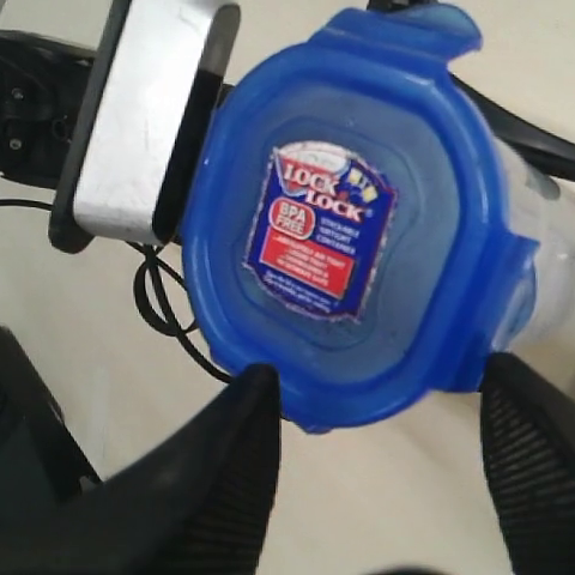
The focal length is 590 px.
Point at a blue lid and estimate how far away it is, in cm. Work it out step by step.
Pixel: (355, 262)
Edge pixels: (303, 43), (399, 410)
Span in pixels = sqrt((399 - 303)^2 + (410 - 43)^2) = 379 px
Actual span ≈ 9.2 cm
Distance from the camera = focal length * actual span / span in pixels = 590 * 9.2 / 379 = 14.3 cm
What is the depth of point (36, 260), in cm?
51.0
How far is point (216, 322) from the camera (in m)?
0.156
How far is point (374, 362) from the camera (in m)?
0.133
